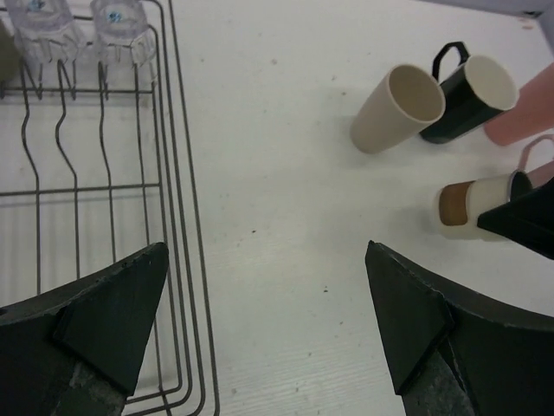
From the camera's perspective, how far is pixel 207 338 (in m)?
0.327

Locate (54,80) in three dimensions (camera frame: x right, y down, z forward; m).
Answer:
(-0.243, -0.139, 0.357)

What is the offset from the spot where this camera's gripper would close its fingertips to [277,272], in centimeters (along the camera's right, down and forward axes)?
(0.3, 4.3, 22.1)

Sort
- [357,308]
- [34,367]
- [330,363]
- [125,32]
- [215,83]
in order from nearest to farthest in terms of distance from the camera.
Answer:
[34,367]
[125,32]
[330,363]
[357,308]
[215,83]

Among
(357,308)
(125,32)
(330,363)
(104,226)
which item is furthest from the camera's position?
(357,308)

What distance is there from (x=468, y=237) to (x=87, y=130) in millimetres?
426

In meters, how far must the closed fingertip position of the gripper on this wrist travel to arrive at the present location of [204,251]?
0.216

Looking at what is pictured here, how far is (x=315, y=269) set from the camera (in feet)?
1.260

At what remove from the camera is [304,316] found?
36.4cm

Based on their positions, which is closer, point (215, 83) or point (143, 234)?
point (143, 234)

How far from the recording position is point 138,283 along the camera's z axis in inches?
4.97

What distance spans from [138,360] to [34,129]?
0.321 metres

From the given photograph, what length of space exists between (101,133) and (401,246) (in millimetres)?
374

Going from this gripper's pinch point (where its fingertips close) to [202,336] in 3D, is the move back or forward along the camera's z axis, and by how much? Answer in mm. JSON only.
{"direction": "forward", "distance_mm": 177}

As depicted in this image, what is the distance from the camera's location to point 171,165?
366 mm

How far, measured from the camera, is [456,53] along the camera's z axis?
0.592 metres

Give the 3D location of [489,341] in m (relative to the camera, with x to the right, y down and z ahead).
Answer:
(0.032, 0.020, 0.051)

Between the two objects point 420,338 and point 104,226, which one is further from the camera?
point 104,226

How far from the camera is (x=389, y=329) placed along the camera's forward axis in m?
0.113

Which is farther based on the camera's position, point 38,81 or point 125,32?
point 38,81

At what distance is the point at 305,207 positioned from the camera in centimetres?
40.4

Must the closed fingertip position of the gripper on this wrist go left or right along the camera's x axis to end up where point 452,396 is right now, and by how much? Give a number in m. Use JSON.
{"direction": "right", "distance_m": 0.045}

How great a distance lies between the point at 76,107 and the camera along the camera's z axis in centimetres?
35.5

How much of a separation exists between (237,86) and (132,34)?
14.5 cm

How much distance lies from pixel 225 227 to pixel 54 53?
0.226m

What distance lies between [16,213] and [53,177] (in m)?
0.046

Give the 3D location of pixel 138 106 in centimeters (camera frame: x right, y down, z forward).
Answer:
(-16.1, -11.7, 37.6)
